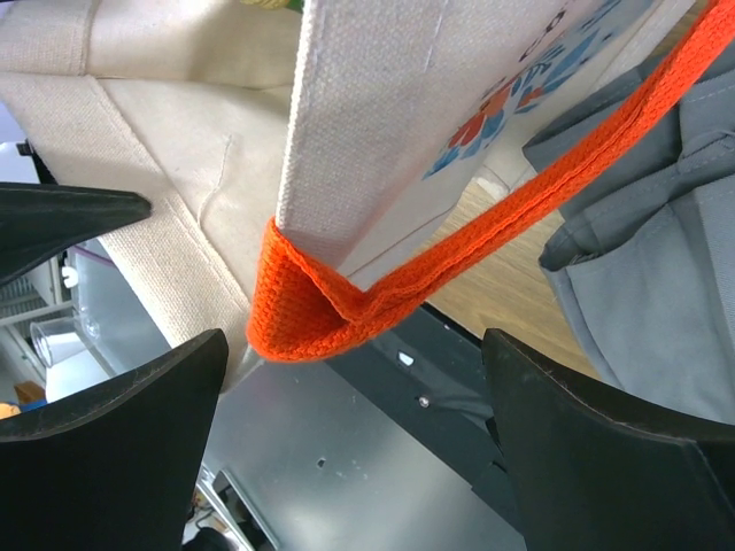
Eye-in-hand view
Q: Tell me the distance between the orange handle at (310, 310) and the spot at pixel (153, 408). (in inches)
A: ~1.6 in
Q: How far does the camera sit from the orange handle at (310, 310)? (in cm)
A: ~10.0 cm
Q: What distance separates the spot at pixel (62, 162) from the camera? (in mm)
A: ~151 mm
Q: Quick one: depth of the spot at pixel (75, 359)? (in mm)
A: ~925 mm
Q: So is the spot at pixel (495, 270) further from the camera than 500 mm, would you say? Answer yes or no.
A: no
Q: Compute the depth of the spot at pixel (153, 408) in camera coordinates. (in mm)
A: ~97 mm
